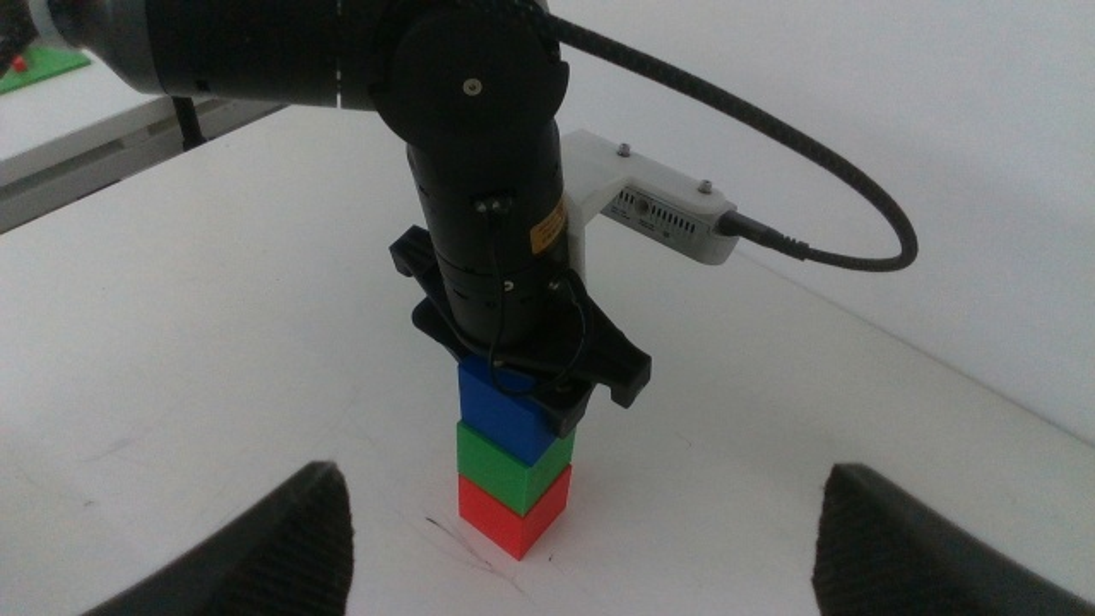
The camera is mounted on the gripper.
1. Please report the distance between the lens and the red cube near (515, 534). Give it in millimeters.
462 millimeters
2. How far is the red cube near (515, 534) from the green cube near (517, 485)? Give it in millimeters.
53 millimeters
